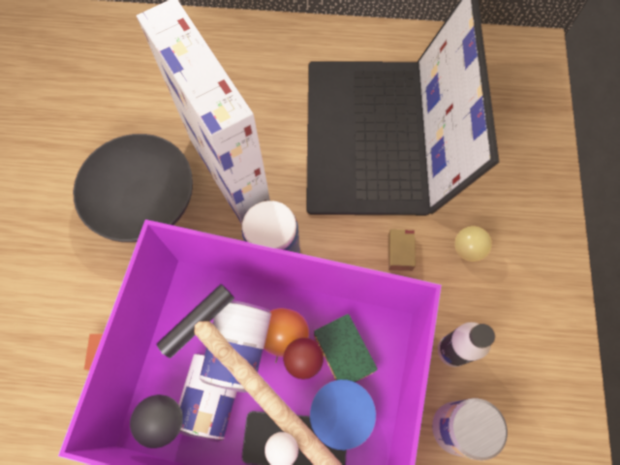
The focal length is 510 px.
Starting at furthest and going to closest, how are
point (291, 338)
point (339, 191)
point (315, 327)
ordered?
point (339, 191)
point (315, 327)
point (291, 338)

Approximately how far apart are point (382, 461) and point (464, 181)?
0.424 metres

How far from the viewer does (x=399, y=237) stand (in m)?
0.829

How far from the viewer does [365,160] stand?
2.944ft

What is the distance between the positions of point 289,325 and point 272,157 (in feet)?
1.068

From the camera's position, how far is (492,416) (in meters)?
0.658

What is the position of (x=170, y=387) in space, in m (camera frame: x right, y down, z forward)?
(-0.210, 0.234, 0.776)

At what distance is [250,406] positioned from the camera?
76.5cm

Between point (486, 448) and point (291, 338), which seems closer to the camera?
point (486, 448)

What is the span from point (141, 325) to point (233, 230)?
217mm

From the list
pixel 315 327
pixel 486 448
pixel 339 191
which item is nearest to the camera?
pixel 486 448

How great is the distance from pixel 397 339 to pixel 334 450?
189mm

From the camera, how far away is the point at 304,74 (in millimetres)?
976

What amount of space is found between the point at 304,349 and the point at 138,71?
2.087ft

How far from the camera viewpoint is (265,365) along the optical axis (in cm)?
78.6

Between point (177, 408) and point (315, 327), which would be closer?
point (177, 408)

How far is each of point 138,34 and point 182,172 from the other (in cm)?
34.3

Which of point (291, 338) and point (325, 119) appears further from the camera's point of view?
point (325, 119)

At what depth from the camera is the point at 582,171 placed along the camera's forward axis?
1.846 meters

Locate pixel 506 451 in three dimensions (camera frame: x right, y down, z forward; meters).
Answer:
(0.285, 0.318, 0.744)

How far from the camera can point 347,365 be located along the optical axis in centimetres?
75.7

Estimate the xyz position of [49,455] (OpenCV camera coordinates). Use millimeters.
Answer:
(-379, 325, 746)

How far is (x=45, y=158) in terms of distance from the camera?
916mm
